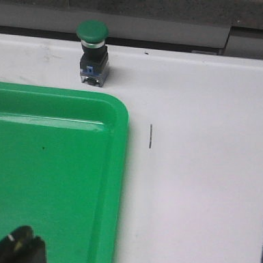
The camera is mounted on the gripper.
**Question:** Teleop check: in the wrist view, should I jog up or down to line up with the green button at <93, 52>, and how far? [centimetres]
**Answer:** 4.5 centimetres up

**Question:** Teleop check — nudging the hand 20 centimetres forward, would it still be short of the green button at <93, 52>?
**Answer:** yes

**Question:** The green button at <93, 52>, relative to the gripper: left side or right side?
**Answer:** left

